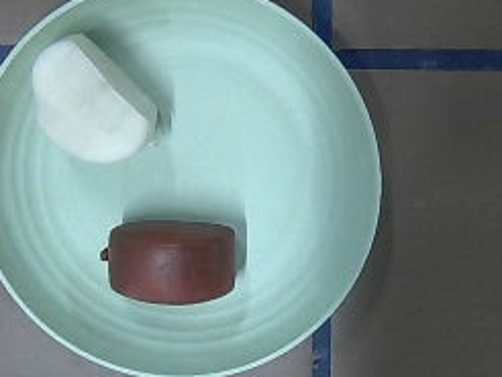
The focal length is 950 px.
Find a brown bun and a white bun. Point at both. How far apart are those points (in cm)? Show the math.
Brown bun: pixel (172, 263), depth ~ 45.9 cm
White bun: pixel (94, 98), depth ~ 45.4 cm
Offset across the image ~ 8.7 cm
Depth offset = 45.9 - 45.4 = 0.5 cm
Total distance = sqrt(offset across the image**2 + depth offset**2) = sqrt(8.7**2 + 0.5**2) = 8.7 cm
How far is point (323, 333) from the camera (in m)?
0.504
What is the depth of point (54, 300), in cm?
48.8
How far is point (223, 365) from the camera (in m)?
0.490
